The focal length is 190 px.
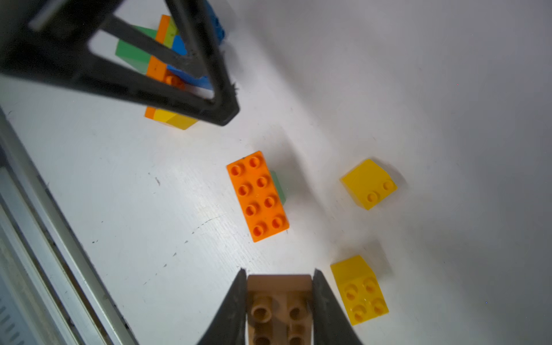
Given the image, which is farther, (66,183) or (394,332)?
(66,183)

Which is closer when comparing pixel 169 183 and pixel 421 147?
pixel 421 147

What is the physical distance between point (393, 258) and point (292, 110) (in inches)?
6.79

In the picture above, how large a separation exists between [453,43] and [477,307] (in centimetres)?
24.1

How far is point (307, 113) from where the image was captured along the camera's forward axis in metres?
0.204

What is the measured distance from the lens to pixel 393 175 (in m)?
0.194

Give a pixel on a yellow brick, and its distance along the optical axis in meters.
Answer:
[358,289], 0.156 meters

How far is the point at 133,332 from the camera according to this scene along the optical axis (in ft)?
0.701

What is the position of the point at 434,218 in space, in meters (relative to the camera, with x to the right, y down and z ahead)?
(0.154, 0.043, 0.189)

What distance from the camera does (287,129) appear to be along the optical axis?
205mm

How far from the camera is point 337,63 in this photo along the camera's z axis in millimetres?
203

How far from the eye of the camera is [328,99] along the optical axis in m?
0.203

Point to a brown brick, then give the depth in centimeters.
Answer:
(279,298), 8.7 centimeters

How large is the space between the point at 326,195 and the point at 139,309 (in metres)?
0.237

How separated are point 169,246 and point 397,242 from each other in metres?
0.239

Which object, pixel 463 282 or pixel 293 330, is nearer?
pixel 293 330

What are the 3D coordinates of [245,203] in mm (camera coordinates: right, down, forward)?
(-25, 24, 157)

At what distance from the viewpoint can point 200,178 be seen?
213 millimetres

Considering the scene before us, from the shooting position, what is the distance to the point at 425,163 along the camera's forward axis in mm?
192
